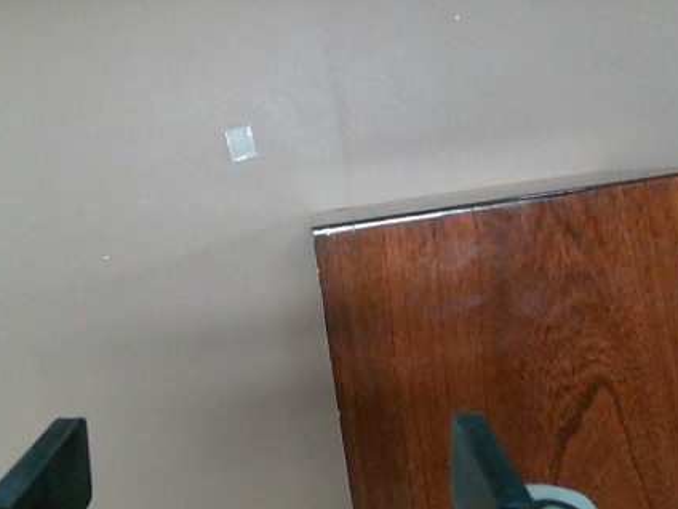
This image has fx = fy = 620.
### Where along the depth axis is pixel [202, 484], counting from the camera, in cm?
Approx. 59.5 centimeters

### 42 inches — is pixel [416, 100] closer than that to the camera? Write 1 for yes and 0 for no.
1

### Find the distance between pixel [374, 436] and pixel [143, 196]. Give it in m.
Approx. 0.321 meters

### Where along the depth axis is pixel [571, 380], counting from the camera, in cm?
Approx. 37.9 centimeters

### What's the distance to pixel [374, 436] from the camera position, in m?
Approx. 0.378 meters

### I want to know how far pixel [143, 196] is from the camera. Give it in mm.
Approx. 566 millimeters

